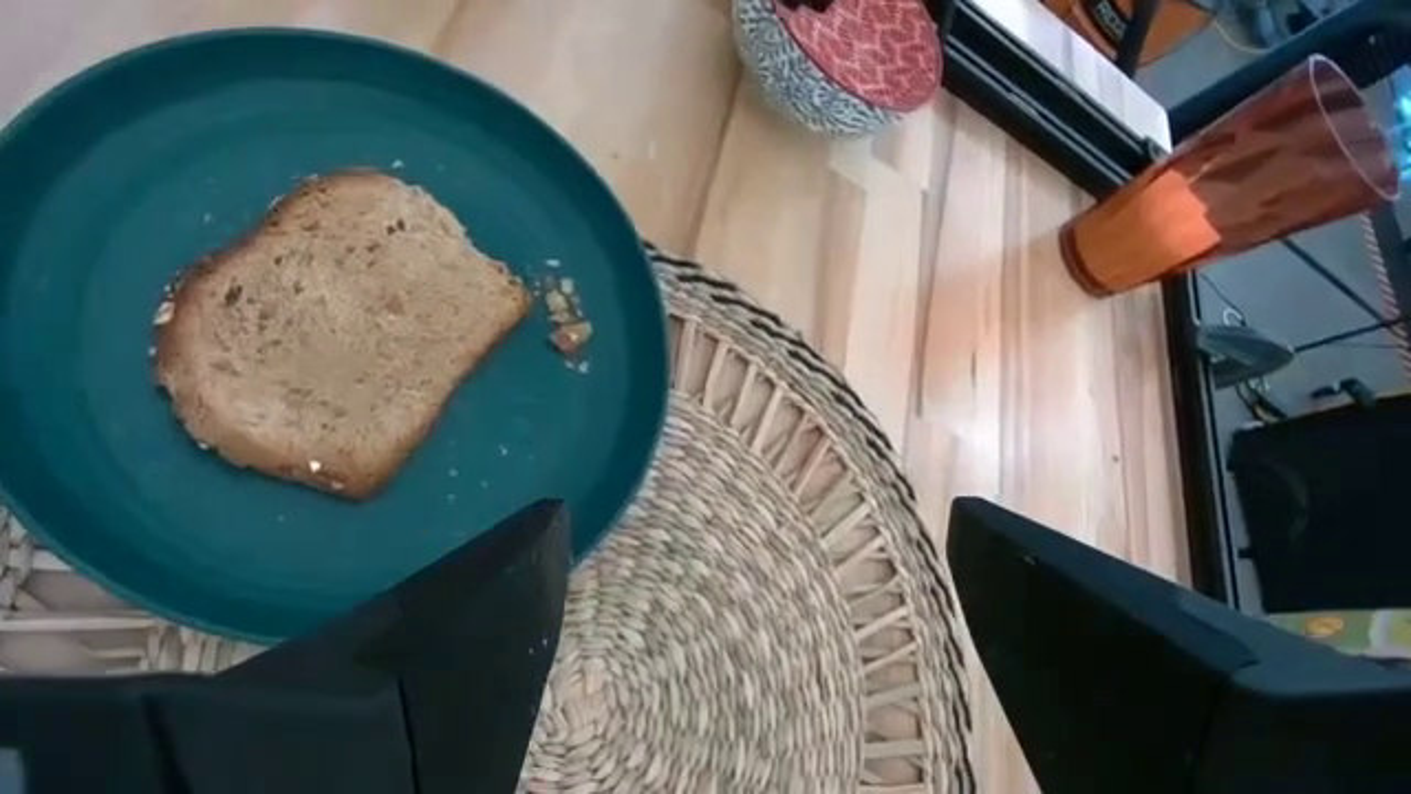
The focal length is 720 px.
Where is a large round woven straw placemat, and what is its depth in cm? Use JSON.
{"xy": [770, 596], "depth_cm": 29.4}
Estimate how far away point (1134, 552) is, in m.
0.435
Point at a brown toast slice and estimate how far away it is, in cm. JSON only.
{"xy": [331, 320], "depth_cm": 22.4}
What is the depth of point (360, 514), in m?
0.223
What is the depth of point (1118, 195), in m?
0.470
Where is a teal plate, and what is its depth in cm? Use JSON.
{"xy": [133, 199], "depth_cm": 20.5}
